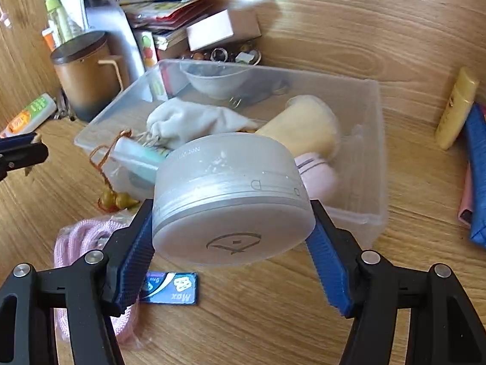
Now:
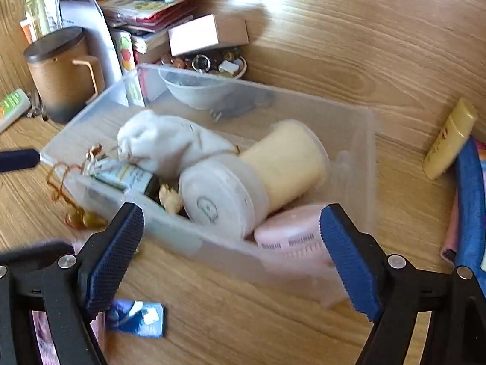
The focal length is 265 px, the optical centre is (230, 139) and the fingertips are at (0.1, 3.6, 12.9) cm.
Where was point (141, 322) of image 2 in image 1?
[174, 291]
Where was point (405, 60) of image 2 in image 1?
[406, 36]
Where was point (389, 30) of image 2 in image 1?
[388, 10]
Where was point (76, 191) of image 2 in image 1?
[109, 174]
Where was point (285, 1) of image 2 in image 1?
out of view
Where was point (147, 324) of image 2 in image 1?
[180, 293]
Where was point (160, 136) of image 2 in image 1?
[187, 116]
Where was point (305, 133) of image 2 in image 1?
[318, 104]
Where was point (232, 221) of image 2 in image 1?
[254, 191]
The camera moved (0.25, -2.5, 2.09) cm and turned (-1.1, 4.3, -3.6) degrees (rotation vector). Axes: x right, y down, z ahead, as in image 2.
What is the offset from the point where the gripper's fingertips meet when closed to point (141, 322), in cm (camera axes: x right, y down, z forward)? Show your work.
In image 1: (174, 291)
Lens distortion: too large to triangulate
Depth by eye ≈ 15.1 cm
Right of the camera ≈ -6.5 cm
Down from the camera ≈ 13.3 cm
Offset = (right, down, depth) − fingertips = (-6.5, 13.3, 15.1) − (0.1, 3.6, 12.9) = (-6.6, 9.7, 2.2) cm
Would closing now pinch that exact spot? no
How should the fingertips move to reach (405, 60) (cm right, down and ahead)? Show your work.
In image 1: (406, 36)
Lens distortion: too large to triangulate
Depth by eye ≈ 23.9 cm
Right of the camera ≈ 19.7 cm
Down from the camera ≈ -8.9 cm
Offset = (right, down, depth) − fingertips = (19.7, -8.9, 23.9) − (0.1, 3.6, 12.9) = (19.6, -12.5, 11.0) cm
Would closing now pinch that exact spot? no
